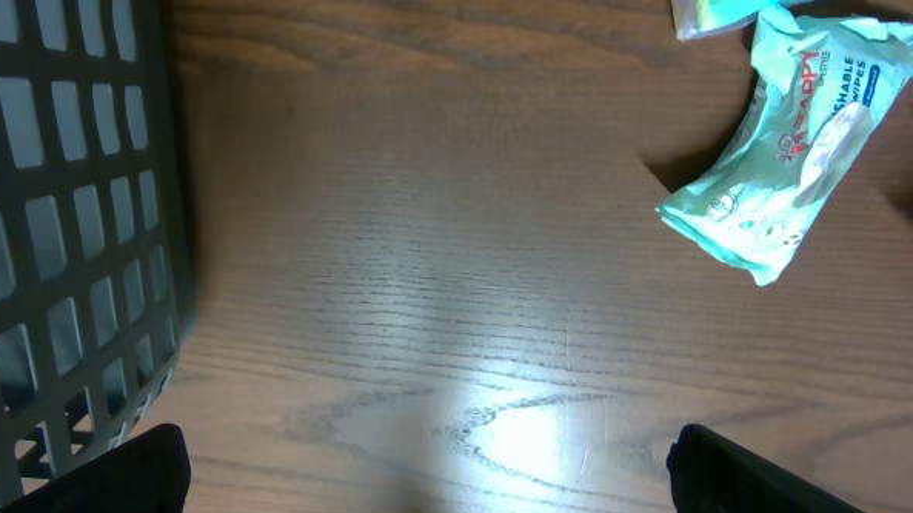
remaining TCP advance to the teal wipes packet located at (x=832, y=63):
5.7 in
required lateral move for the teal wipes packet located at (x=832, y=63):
right
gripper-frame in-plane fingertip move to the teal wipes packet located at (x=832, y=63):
right by 6.4 in / up by 2.4 in
